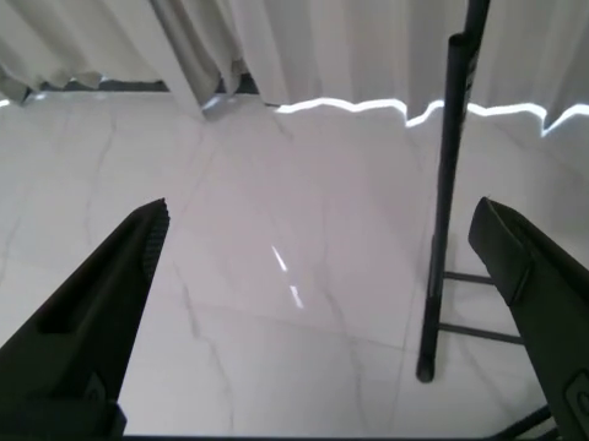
- Which one is less deep in the scene, the point at x=9, y=136 or the point at x=583, y=131?
- The point at x=583, y=131
- Where along the depth axis is the point at x=425, y=423, counting from the camera? (Unit: centimetres)
- About 88 centimetres
- Tell me the distance between the camera and the point at x=69, y=135. (Unit: centimetres)
- About 179 centimetres
